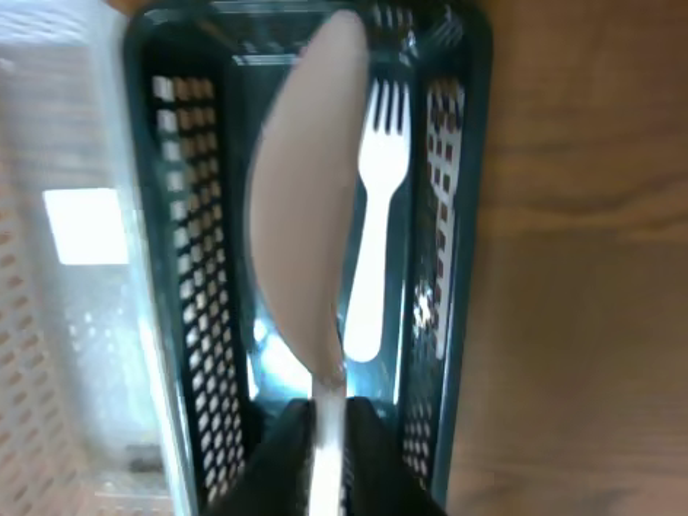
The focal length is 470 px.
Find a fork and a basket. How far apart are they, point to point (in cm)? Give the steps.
Fork: pixel (372, 190), depth ≈ 25.5 cm
Basket: pixel (462, 219), depth ≈ 17.9 cm
Difference across the image ≈ 3.5 cm
Depth difference = 25.5 - 17.9 = 7.6 cm
Straight-line distance = √(difference across the image² + depth difference²) = √(3.5² + 7.6²) = 8.4 cm
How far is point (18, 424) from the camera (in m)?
0.274
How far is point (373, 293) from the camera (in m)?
0.276
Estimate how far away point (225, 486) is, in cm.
27.3
